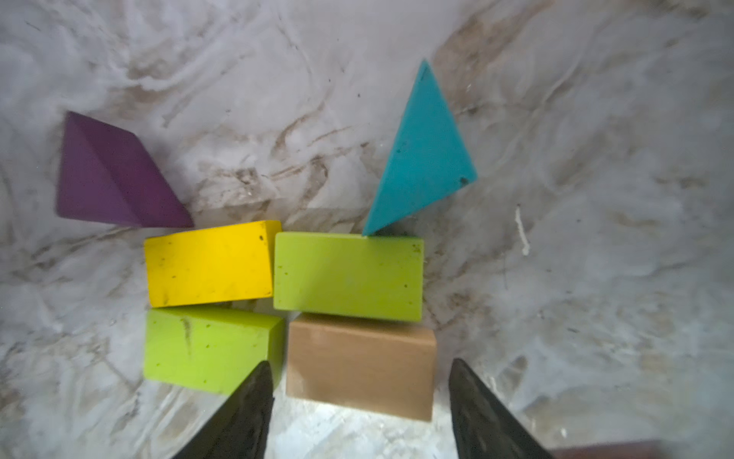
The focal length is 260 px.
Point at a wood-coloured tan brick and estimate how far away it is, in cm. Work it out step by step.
Location: (358, 345)
Endpoints: (286, 359), (435, 374)
Size in the image = √((435 − 286)² + (374 − 359)²) = 150 px
Physical size ≈ 5.6 cm
Depth = focal length × physical size ÷ size in the image = 260 × 5.6 ÷ 150 = 9.7 cm
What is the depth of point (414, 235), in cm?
11.1
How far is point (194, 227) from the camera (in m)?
0.128
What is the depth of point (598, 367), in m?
0.101
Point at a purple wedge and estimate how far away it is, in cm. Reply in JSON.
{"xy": [107, 174], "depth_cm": 10.2}
